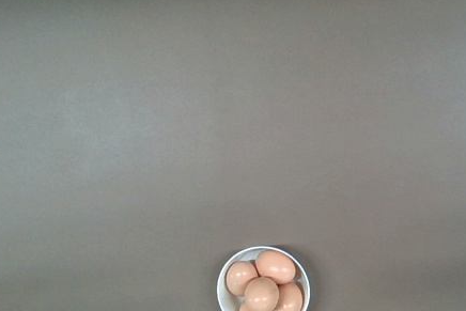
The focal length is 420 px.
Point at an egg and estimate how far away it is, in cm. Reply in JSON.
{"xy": [275, 265], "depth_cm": 52.8}
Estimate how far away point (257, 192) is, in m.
0.564
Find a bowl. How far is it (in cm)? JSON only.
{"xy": [230, 302], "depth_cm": 54.9}
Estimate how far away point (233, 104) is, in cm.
55.4
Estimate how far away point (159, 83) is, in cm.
55.6
